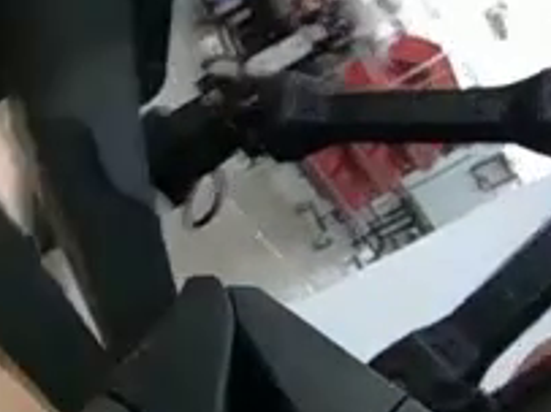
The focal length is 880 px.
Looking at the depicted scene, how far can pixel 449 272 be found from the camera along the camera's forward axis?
321.4 centimetres

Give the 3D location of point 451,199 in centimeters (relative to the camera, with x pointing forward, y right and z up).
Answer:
(445.1, 82.8, 3.9)

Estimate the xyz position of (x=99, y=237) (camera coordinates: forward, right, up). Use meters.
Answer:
(0.112, -0.023, -0.004)

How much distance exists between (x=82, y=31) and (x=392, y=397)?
6.6 cm

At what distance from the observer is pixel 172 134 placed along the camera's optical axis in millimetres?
756

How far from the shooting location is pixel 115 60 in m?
0.118

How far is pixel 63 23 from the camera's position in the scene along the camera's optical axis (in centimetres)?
11.5

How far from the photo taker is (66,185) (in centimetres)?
11.1

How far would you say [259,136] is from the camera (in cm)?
76.6

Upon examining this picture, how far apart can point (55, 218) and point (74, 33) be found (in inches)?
0.99

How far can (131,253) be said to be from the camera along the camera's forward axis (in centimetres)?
11.3

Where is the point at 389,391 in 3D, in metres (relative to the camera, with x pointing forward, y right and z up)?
(0.079, 0.009, -0.016)

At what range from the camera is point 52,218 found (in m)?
0.114

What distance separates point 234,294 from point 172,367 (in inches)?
0.98

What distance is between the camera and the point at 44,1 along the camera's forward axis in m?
0.113
